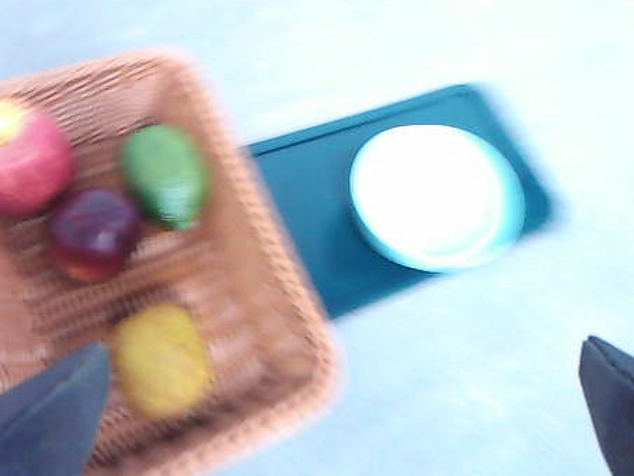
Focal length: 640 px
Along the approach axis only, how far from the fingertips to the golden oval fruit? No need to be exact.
22cm
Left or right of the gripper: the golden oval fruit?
Left
